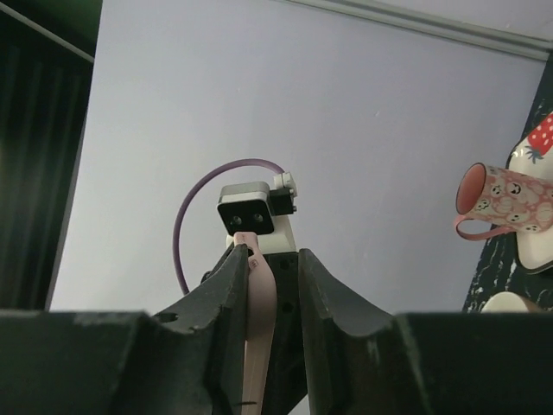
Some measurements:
Seen from the camera, pixel (223, 18) lies further off than pixel (300, 335) by about 19.7 inches.
The camera is separated from pixel (245, 49) by 29.0 inches.
The distance between the camera and pixel (429, 140) comes out to 27.9 inches.
